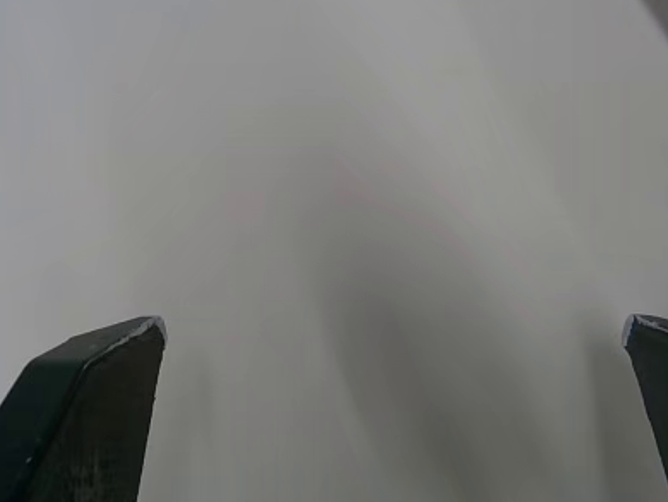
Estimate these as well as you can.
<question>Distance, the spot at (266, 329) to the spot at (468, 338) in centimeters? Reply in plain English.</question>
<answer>It's about 4.1 cm.</answer>
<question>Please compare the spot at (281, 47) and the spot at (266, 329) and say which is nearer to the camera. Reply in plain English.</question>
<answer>That would be the spot at (266, 329).</answer>
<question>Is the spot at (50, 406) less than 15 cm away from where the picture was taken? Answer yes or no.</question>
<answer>yes</answer>
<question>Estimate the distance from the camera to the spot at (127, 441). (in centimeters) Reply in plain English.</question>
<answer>The camera is 8.3 cm from the spot at (127, 441).</answer>
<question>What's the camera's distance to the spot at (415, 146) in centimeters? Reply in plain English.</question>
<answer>I'd say 14.6 cm.</answer>
